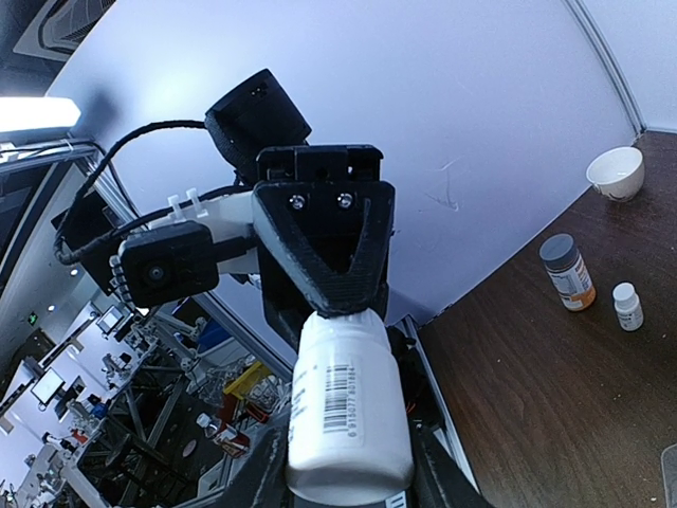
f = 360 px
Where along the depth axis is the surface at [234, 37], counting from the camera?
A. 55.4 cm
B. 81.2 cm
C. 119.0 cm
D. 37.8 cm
A.
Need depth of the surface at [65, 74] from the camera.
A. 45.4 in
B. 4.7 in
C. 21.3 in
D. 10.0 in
C.
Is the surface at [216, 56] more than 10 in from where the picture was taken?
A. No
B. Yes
B.
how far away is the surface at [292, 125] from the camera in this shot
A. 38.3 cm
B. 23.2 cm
B.
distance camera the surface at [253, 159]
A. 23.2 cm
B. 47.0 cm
A.
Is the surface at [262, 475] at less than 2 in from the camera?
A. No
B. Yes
A.
